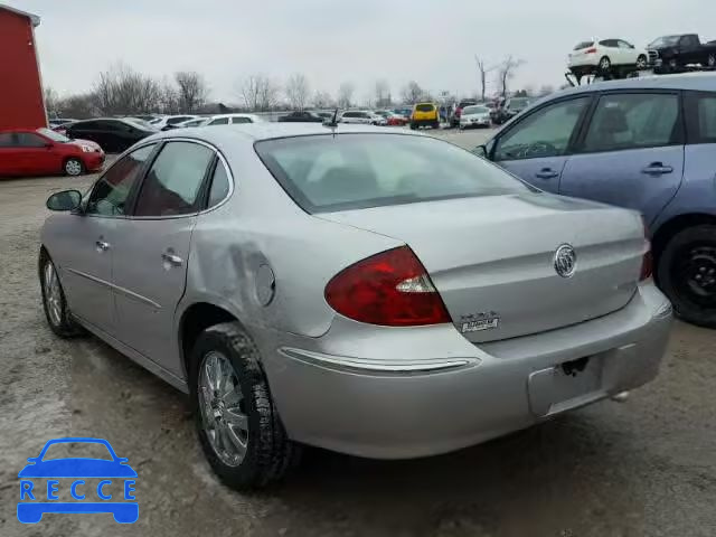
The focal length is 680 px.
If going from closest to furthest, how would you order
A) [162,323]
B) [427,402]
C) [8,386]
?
[427,402]
[162,323]
[8,386]

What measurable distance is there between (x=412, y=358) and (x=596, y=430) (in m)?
1.54

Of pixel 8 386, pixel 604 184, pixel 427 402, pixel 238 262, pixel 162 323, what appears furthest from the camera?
pixel 604 184

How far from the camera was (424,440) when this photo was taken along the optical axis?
2248mm

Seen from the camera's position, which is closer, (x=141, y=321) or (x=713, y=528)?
(x=713, y=528)

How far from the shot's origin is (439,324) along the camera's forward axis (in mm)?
2268

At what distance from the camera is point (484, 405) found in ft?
7.37

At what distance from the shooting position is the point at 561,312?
97.7 inches

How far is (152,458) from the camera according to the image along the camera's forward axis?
314 cm

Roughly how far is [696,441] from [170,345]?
97.4 inches

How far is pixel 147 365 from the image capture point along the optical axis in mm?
3531

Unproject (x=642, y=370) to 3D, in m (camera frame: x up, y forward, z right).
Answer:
(-0.40, 2.68, 1.12)

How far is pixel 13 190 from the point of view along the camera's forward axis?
1678 cm

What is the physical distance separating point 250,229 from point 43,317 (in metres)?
3.63

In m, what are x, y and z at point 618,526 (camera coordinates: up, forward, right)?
(-0.95, 2.52, 0.96)

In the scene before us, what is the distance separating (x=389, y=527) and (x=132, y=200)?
217 cm

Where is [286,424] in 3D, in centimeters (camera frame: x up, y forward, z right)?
(-57, 250, -26)

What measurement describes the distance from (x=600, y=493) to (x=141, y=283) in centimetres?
227

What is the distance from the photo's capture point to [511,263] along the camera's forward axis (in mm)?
2377

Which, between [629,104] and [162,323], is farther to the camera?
[629,104]

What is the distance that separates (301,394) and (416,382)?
0.45m

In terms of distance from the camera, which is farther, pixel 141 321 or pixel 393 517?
pixel 141 321

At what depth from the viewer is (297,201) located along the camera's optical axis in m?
2.70
